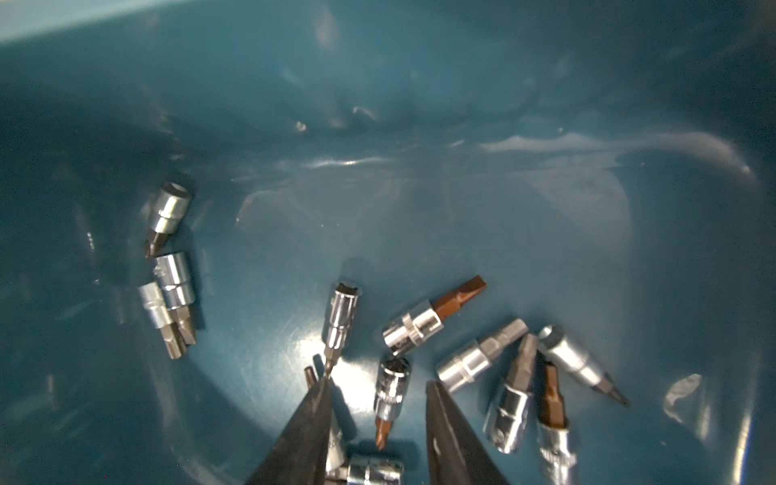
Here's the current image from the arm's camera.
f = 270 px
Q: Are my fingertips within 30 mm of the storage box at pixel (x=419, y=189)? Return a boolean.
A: False
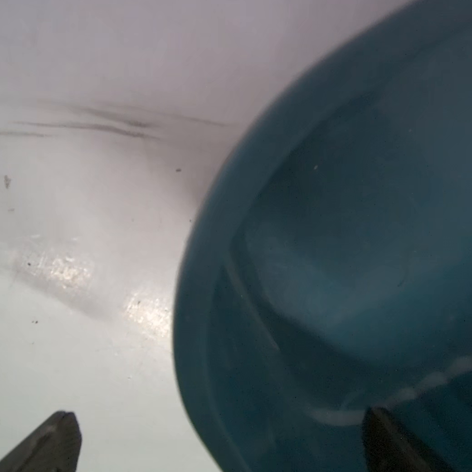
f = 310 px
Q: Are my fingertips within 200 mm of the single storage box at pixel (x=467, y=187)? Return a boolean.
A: True
